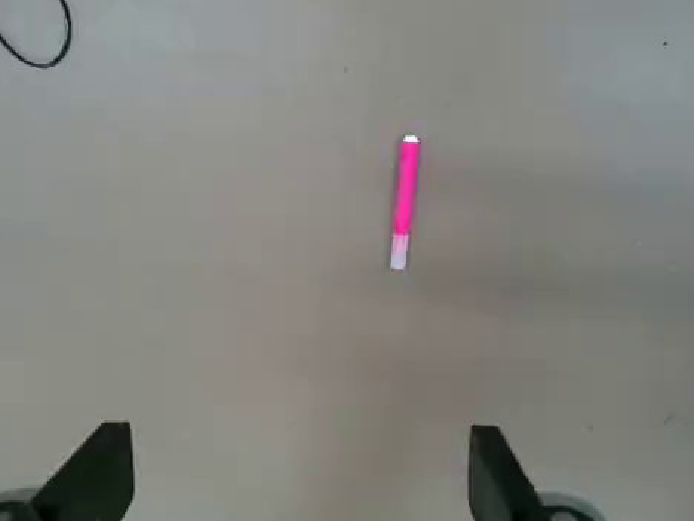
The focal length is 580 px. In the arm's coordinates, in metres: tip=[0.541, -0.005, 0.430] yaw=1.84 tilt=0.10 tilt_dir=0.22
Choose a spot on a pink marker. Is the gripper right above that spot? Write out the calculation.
Pink marker: at (410, 143)
Going straight down, the gripper lands at: (336, 201)
Offset right in the image ~ 0.071 m
Offset up in the image ~ 0.058 m
Image right, in the arm's axes = (cos(yaw), sin(yaw)) = (cos(1.84), sin(1.84)) = (-0.266, 0.964)
Image up, in the arm's axes = (-sin(yaw), cos(yaw)) = (-0.964, -0.266)
Move = offset right * image right + offset up * image up = 0.071 * (-0.266, 0.964) + 0.058 * (-0.964, -0.266) = (-0.075, 0.053) m
New position = tip + move = (0.541, -0.005) + (-0.075, 0.053) = (0.466, 0.048) m
Distance to move = sqrt((-0.075)**2 + 0.053**2) = 0.092 m
Lined up (within 0.02 m)? 0.092 >= 0.02, so no
